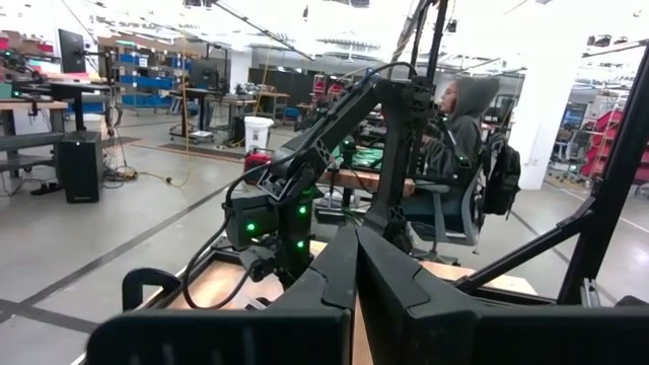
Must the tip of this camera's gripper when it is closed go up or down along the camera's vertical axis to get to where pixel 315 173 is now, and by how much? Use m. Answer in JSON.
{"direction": "up", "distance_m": 0.036}

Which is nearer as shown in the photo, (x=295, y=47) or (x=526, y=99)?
(x=526, y=99)

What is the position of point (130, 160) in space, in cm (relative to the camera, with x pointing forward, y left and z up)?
(445.9, 268.2, 33.4)

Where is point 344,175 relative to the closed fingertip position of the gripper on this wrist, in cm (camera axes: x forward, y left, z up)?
(161.6, -8.3, 6.7)

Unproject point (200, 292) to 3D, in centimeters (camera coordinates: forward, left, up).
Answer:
(61.0, 23.5, -20.0)

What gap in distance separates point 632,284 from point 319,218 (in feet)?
8.659

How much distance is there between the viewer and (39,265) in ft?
6.811

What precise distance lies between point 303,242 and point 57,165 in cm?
343.0

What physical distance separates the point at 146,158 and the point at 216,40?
2232mm

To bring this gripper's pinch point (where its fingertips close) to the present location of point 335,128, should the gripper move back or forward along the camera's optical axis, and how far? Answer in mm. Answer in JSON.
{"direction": "forward", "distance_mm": 392}

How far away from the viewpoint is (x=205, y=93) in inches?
211.74

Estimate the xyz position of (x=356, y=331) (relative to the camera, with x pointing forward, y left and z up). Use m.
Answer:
(0.558, -0.051, -0.249)

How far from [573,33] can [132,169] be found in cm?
596.4

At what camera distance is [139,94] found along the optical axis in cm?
546.3

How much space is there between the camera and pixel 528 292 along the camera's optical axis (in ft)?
2.387

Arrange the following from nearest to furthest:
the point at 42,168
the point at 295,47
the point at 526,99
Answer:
1. the point at 42,168
2. the point at 526,99
3. the point at 295,47

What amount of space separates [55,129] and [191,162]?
1726 mm

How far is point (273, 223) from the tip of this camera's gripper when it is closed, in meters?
0.376

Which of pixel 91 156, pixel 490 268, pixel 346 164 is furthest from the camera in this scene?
pixel 91 156

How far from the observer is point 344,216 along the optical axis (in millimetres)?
2779

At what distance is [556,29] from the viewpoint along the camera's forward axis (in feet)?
14.290

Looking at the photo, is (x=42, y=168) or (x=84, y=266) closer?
(x=84, y=266)

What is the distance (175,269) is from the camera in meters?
2.233

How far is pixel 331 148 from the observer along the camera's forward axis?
1.646 ft

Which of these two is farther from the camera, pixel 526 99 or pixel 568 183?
pixel 568 183

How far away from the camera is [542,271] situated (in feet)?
8.888

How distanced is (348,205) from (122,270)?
5.750ft
